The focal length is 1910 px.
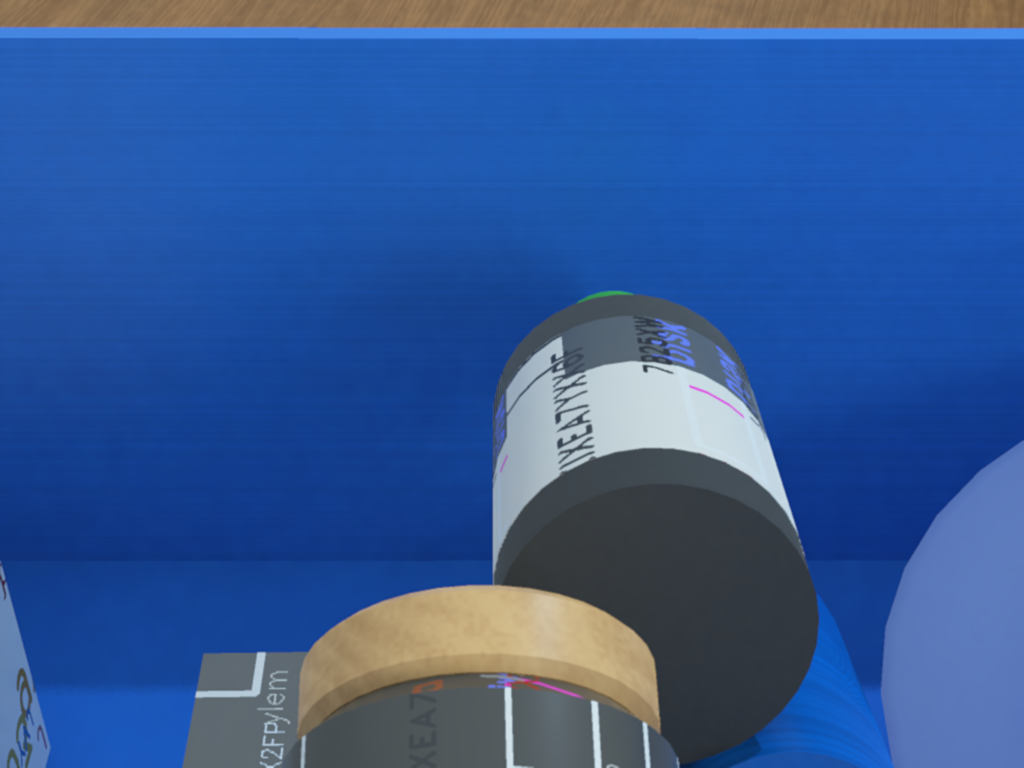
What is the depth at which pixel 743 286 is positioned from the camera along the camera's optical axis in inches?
20.18

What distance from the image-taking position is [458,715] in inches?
10.93

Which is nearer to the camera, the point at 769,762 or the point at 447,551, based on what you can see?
the point at 769,762

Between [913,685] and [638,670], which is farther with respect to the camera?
[913,685]

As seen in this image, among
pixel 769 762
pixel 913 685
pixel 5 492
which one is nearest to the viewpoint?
pixel 769 762

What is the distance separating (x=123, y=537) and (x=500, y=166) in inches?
6.49

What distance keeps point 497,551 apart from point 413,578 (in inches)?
7.83

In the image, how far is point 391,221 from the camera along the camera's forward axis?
501 millimetres

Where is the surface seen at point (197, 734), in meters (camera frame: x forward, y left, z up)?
(0.405, 0.066, -0.074)

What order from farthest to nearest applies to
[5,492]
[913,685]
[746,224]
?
1. [5,492]
2. [746,224]
3. [913,685]

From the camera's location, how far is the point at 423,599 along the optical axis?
0.963 feet

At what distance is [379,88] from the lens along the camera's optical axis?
0.48 m

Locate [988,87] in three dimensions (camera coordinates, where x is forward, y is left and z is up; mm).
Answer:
(480, -119, 74)

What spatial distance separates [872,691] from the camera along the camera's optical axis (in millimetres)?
522

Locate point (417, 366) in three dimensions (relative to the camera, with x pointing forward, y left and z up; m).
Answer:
(0.527, 0.026, 0.005)

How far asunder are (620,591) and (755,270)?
0.595 ft

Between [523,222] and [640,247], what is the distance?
0.105ft

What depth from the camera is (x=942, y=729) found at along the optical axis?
40.6 cm

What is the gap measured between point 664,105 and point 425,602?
22.2 centimetres

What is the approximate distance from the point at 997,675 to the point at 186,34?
24.6 cm

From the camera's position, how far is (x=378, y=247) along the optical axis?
0.51 m

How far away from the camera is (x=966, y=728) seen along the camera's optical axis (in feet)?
1.34
